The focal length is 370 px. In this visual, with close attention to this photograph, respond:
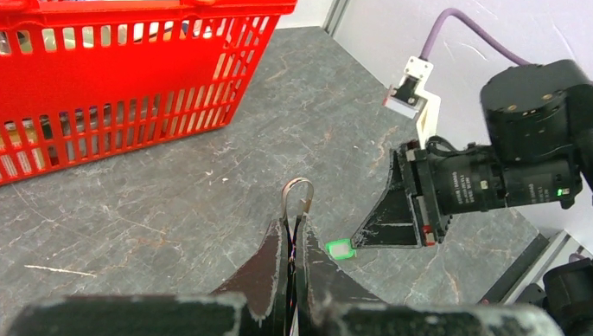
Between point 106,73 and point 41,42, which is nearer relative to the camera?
point 41,42

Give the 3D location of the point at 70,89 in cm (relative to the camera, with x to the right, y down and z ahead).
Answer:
(-22.7, -7.8, 37.7)

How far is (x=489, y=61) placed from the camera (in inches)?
29.46

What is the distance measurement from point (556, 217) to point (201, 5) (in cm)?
76.6

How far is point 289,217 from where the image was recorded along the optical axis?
533mm

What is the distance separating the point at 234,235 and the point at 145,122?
0.609 feet

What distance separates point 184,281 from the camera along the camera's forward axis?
1.401 feet

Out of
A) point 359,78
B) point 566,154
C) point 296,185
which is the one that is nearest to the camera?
point 566,154

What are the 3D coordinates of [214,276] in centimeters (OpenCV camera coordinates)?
(-9.8, 13.0, 44.3)

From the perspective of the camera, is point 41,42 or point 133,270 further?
point 133,270

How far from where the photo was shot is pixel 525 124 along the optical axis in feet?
0.870

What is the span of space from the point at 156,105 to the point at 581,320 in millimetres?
578

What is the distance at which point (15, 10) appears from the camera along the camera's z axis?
280 mm

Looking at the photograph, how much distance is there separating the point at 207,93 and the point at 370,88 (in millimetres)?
453

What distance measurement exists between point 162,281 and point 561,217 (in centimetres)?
75.5

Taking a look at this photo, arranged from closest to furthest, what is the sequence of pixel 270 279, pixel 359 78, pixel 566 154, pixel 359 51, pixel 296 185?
pixel 270 279, pixel 566 154, pixel 296 185, pixel 359 78, pixel 359 51

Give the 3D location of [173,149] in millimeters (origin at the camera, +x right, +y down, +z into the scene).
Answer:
(-181, -27, 552)

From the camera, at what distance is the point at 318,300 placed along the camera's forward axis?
0.238ft

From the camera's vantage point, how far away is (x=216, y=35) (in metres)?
0.436

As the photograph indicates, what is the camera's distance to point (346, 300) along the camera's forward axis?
0.241ft

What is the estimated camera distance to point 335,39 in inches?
40.28

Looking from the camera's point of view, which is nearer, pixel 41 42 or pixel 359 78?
pixel 41 42

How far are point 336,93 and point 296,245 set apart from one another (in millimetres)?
711
